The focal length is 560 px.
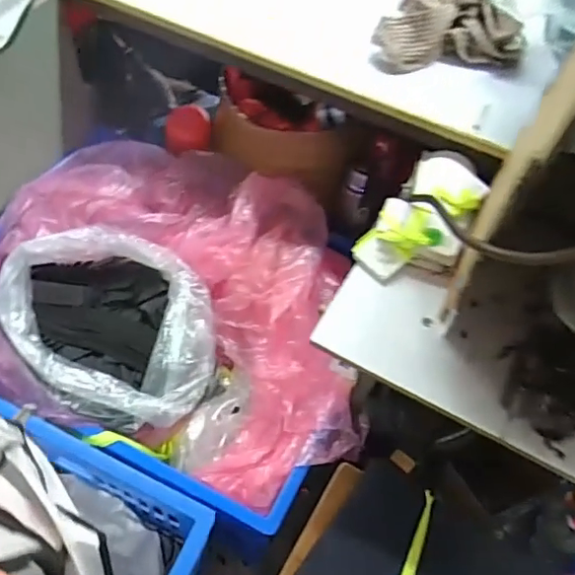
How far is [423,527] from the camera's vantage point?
0.840 metres

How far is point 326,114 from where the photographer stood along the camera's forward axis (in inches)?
46.41

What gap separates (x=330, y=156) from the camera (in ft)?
3.738

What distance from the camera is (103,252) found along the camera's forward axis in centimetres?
105.0

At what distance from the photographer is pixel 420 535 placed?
833 millimetres

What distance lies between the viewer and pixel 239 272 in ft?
3.594

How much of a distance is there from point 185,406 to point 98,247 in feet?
1.129

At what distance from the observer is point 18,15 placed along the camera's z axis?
3.280 ft

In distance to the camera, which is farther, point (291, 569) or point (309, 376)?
point (309, 376)

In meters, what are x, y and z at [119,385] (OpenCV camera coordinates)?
(-0.295, 0.172, 0.946)

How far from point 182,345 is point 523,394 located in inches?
23.01

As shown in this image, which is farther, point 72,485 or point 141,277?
point 141,277

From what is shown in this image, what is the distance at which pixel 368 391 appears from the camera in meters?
0.939

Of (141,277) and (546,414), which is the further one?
(141,277)

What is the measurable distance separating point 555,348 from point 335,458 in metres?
0.392

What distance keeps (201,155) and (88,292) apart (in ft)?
1.291

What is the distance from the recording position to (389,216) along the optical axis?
828mm

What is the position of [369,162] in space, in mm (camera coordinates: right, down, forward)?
(170, -260, 1222)

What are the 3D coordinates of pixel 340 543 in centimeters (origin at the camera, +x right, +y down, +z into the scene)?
(8.2, 39.8, 83.6)

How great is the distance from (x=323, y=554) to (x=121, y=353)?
1.625ft

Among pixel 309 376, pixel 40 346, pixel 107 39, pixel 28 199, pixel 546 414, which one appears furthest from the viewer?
pixel 107 39

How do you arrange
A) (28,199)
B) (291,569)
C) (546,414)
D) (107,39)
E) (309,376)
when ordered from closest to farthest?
(546,414) → (291,569) → (309,376) → (28,199) → (107,39)

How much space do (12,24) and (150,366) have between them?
2.132 feet
